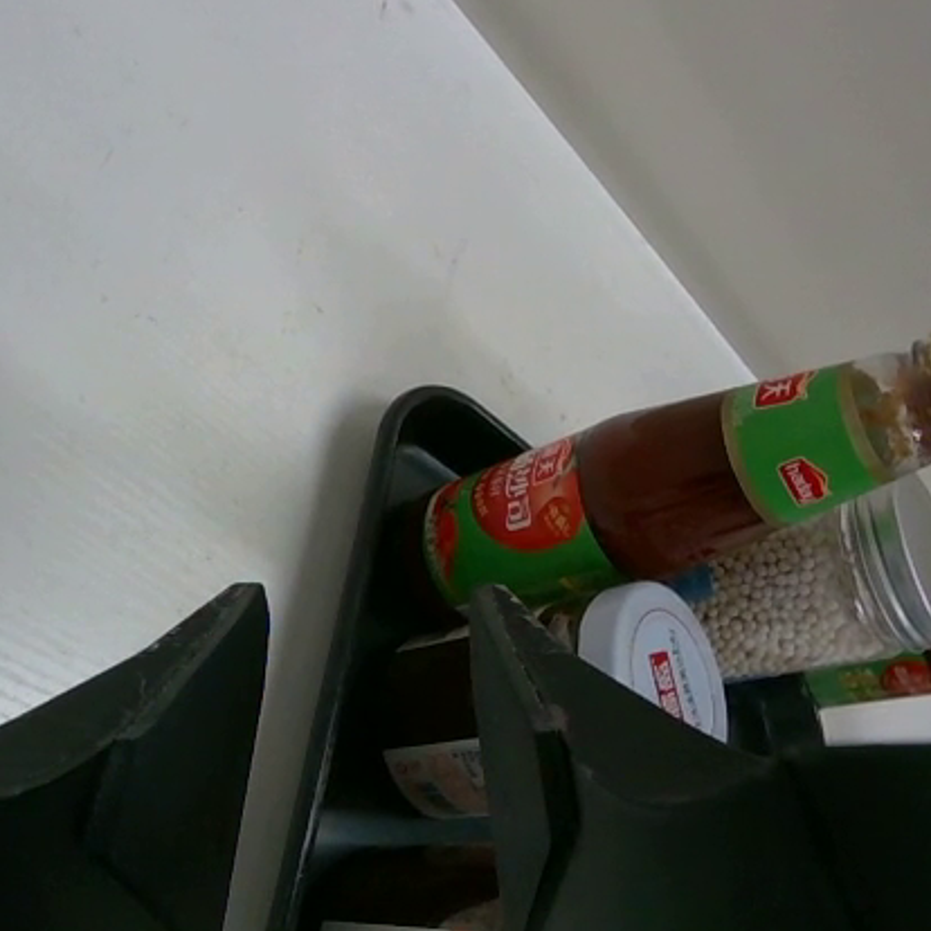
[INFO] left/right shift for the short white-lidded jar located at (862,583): 145 millimetres to the right
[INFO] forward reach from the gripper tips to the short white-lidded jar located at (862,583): 65 millimetres
